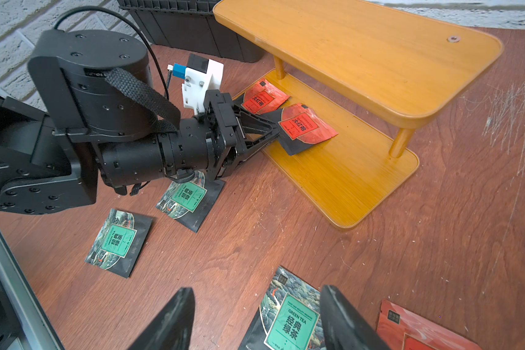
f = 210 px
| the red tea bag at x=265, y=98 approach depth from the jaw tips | 33.0cm. |
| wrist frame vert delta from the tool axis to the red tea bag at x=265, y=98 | Up: 4.6cm. |
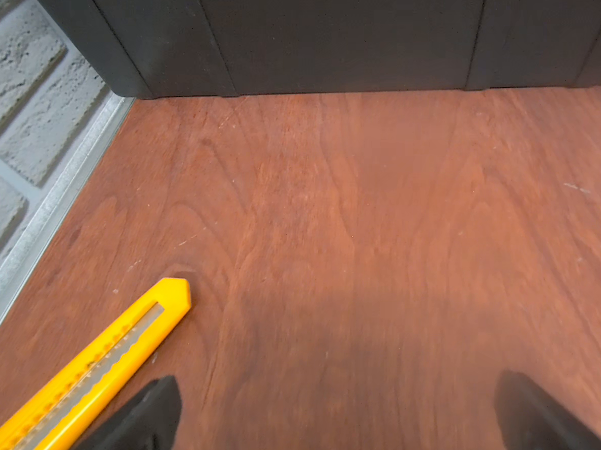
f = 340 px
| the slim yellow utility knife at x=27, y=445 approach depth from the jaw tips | 1.9cm. |
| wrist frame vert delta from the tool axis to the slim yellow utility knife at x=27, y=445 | Down: 6.1cm. |
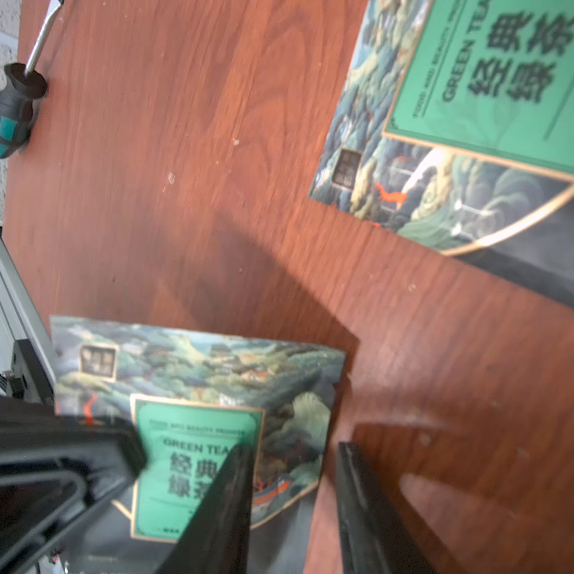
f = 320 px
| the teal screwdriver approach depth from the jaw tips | 22.5cm. |
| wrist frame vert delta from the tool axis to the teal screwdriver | Up: 8.2cm. |
